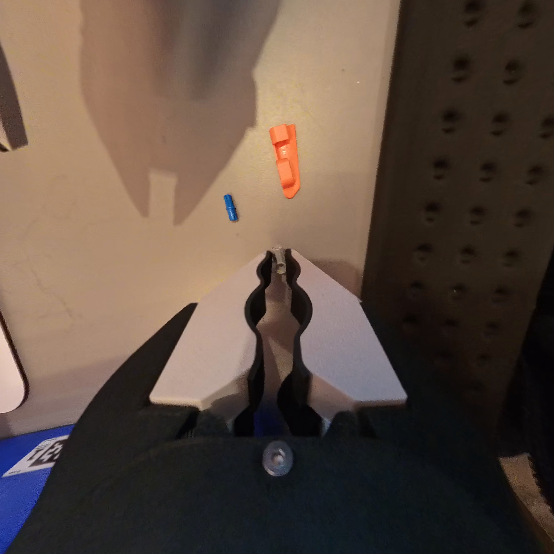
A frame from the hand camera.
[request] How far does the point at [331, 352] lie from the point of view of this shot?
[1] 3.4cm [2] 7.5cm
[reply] 2
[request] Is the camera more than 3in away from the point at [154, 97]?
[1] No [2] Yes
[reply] 2
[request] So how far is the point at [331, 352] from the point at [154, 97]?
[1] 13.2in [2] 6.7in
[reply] 2
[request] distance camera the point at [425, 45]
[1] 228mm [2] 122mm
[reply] 2
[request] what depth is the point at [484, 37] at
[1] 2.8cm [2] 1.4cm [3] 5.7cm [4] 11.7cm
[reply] 4
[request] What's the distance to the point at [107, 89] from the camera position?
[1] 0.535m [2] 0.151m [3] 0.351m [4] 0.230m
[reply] 2
